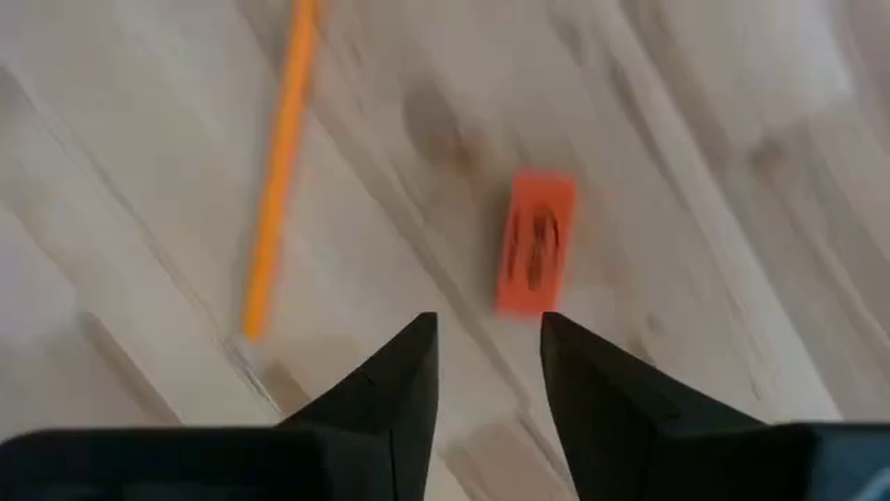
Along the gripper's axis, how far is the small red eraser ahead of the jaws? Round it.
0.04m.
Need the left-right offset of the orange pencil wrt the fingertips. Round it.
Left 0.07m.
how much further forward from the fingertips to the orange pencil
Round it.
0.05m.
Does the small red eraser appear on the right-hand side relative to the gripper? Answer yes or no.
Yes.
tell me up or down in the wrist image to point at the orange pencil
Up.
